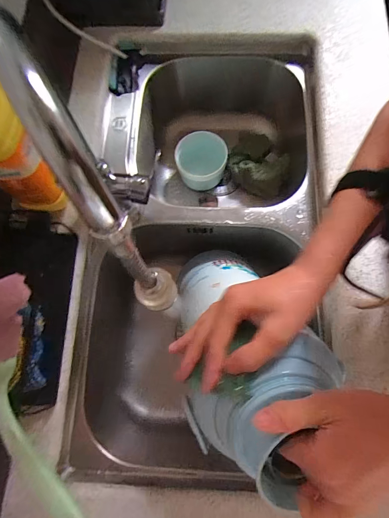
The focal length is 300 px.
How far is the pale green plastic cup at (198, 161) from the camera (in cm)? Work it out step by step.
Endpoints: (201, 131), (201, 191)
Actual span ≈ 12.9 cm
Span in the image = 191 - 131 = 60 px
Depth = focal length × actual span / span in the image = 300 × 12.9 / 60 = 64.5 cm
